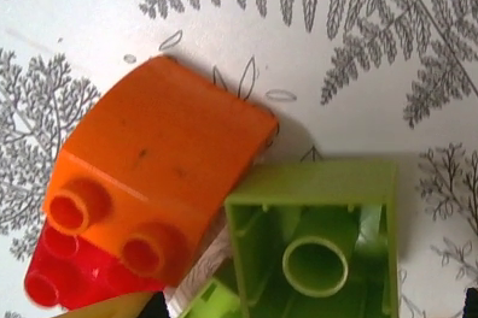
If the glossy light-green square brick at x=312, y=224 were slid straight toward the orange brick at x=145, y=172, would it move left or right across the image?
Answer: Left
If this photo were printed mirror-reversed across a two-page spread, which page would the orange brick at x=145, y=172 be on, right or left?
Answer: Right
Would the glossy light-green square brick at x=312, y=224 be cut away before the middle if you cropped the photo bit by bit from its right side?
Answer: Yes
